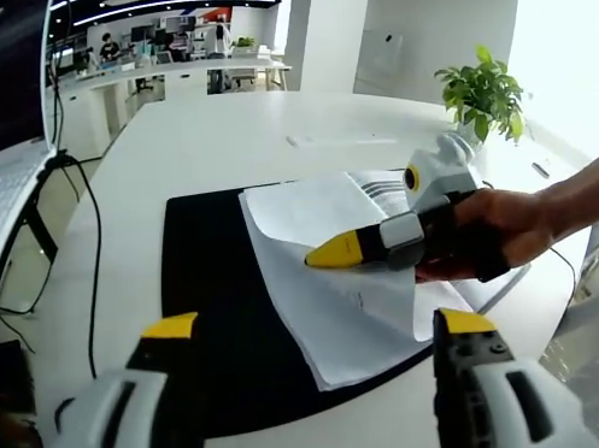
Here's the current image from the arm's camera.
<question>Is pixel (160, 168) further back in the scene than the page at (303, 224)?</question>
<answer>yes</answer>
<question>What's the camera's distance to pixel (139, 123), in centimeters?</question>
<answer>62 cm</answer>
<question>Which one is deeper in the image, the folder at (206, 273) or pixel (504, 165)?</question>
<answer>pixel (504, 165)</answer>
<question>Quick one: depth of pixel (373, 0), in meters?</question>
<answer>2.52 m</answer>
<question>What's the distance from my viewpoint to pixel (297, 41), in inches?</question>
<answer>94 in</answer>
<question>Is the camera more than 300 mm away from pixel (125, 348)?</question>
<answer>no</answer>
